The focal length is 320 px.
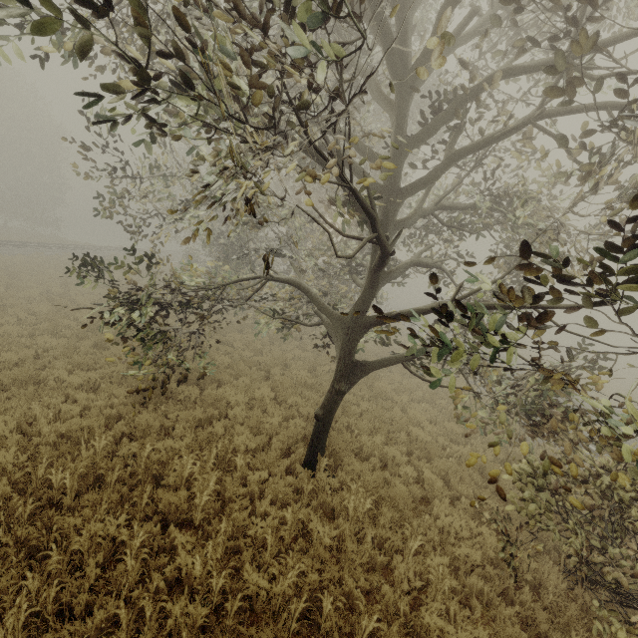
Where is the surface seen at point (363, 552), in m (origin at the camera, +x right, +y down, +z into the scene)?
(0.71, 3.76, 5.13)

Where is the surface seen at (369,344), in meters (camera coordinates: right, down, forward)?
(3.04, 1.54, 19.28)

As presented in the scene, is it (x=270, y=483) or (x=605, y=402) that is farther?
(x=270, y=483)

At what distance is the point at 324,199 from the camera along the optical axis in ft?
31.8

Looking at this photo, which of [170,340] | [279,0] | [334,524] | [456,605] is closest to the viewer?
[279,0]

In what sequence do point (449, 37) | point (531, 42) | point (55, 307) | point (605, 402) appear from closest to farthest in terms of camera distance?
point (449, 37)
point (605, 402)
point (531, 42)
point (55, 307)

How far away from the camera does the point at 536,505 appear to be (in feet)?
16.9

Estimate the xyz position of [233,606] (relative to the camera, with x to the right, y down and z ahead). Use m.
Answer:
(-1.05, 3.55, 3.94)

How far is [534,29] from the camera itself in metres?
9.24

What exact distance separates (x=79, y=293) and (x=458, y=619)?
1936 cm

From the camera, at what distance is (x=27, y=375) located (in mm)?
7840

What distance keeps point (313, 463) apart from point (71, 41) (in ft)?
24.7

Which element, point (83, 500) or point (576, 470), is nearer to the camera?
point (576, 470)

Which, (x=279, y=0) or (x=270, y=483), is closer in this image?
(x=279, y=0)

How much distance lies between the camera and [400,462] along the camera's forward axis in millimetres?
7906

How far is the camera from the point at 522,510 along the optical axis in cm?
523

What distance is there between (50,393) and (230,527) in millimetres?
6030

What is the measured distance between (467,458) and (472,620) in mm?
4321

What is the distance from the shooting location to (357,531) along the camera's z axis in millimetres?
5863

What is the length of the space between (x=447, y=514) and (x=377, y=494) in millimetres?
1327

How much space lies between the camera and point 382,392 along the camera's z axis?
11812 millimetres

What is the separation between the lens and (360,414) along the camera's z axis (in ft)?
35.1
